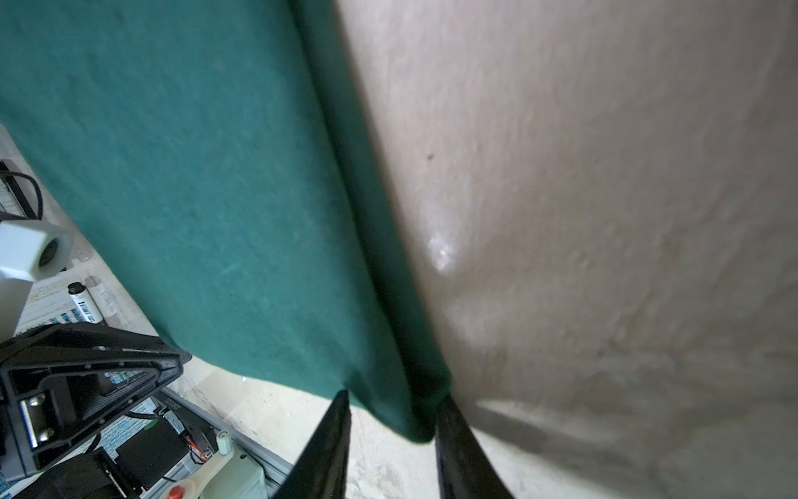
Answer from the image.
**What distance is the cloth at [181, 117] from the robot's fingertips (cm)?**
9.8 cm

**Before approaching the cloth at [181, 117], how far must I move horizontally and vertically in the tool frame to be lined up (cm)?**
5.0 cm to the left, then 8.3 cm up

